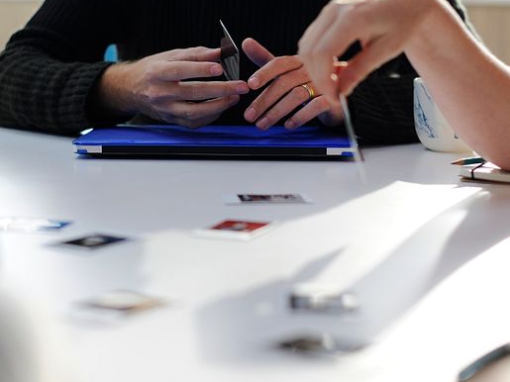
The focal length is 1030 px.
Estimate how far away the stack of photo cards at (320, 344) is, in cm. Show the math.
Endpoints: (274, 345), (365, 345)
Physical span ≈ 6.6 cm
Apparent span = 365 − 274 = 91 px
Distance from the camera = focal length × physical span / apparent span = 1030 × 6.6 / 91 = 74.7 cm
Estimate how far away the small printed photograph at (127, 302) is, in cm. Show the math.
Endpoints: (76, 303), (167, 303)
Physical span ≈ 7.4 cm
Apparent span = 167 − 76 = 91 px
Distance from the camera = focal length × physical span / apparent span = 1030 × 7.4 / 91 = 83.8 cm
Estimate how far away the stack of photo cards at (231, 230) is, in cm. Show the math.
Endpoints: (192, 233), (270, 223)
Physical span ≈ 8.6 cm
Apparent span = √((270 − 192)² + (233 − 223)²) = 79 px
Distance from the camera = focal length × physical span / apparent span = 1030 × 8.6 / 79 = 112.1 cm
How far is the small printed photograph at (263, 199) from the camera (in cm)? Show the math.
Endpoints: (231, 200), (306, 200)
Physical span ≈ 9.5 cm
Apparent span = 306 − 231 = 75 px
Distance from the camera = focal length × physical span / apparent span = 1030 × 9.5 / 75 = 130.5 cm
